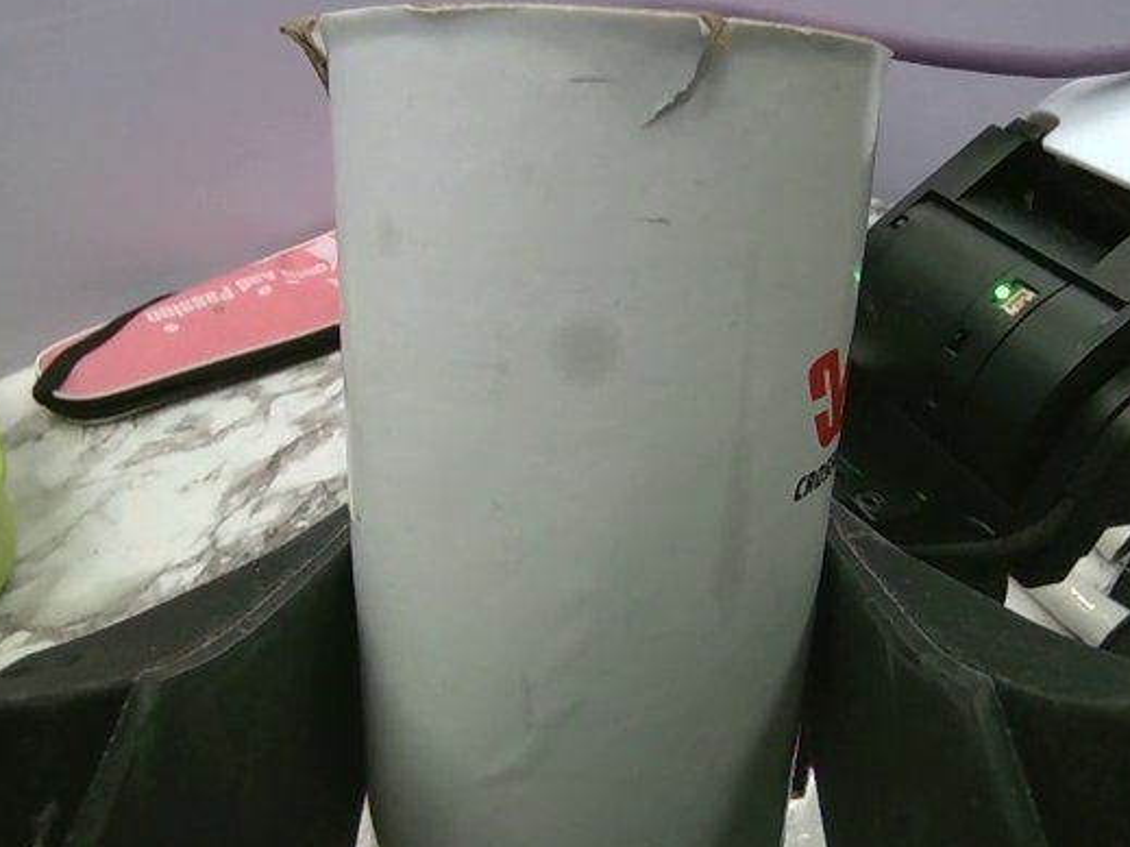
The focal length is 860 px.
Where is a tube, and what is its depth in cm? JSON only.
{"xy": [586, 408], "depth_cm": 8.1}
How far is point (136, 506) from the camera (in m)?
0.556
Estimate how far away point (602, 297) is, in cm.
7.8
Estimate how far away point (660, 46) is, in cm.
7.2
